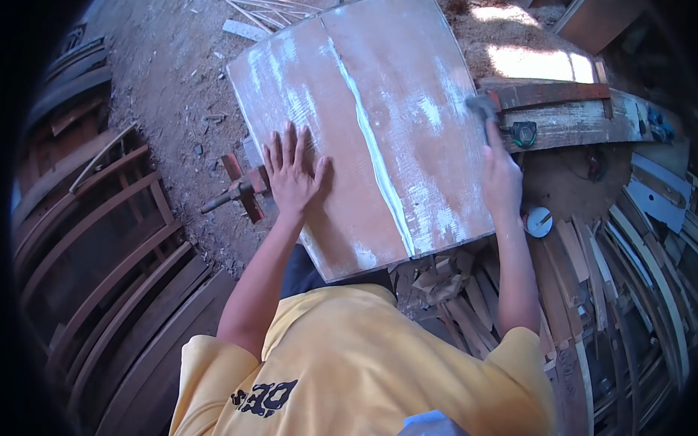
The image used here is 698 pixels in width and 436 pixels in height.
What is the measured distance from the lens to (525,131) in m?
0.41

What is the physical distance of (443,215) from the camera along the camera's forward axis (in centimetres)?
48.3

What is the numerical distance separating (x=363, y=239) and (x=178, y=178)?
57.32 inches

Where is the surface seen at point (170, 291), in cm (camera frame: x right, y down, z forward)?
(-140.9, 54.5, 134.3)

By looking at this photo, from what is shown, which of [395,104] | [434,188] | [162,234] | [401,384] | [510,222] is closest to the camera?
[401,384]

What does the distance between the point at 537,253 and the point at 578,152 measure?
85.2cm

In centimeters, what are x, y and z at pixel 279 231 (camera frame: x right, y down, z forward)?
(-13.3, 2.4, 42.7)

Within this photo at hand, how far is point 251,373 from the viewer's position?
0.742 ft

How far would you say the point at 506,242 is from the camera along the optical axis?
334mm

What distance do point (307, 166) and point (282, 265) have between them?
204 mm

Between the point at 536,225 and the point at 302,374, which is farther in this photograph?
the point at 536,225

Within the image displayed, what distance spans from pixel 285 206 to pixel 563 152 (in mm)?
1726

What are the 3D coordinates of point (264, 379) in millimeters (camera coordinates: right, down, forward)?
(-100, 180, 204)

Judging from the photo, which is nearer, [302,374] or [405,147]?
[302,374]

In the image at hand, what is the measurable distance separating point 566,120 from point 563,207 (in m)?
1.20

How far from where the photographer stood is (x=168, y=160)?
118.7cm

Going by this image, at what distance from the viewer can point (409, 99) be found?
400 mm

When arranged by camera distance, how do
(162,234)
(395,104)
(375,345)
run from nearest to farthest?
(375,345) < (395,104) < (162,234)

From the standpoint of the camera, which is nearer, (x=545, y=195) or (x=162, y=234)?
(x=545, y=195)

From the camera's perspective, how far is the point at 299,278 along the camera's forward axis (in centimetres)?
65.6

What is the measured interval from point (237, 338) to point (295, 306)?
253 millimetres

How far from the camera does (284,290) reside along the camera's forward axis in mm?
592

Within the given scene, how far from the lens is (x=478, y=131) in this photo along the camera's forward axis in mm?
401
